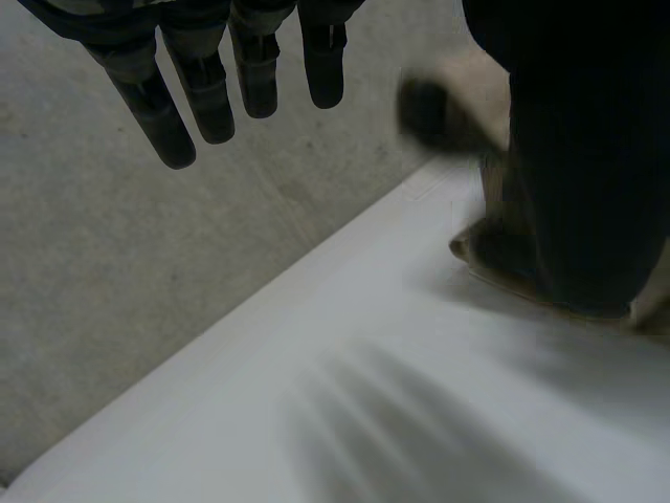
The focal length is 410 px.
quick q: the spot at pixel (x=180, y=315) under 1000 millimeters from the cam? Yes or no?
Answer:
Yes
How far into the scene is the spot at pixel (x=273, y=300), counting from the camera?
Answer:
The camera sees the spot at pixel (x=273, y=300) at a depth of 641 millimeters.
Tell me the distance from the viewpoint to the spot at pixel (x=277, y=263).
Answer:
Along the camera's viewing axis, the spot at pixel (x=277, y=263) is 704 millimeters out.
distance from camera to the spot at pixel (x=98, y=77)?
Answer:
From the viewpoint of this photo, the spot at pixel (x=98, y=77) is 580 millimeters away.
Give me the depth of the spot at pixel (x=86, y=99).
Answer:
From where the picture was taken, the spot at pixel (x=86, y=99) is about 577 millimeters away.
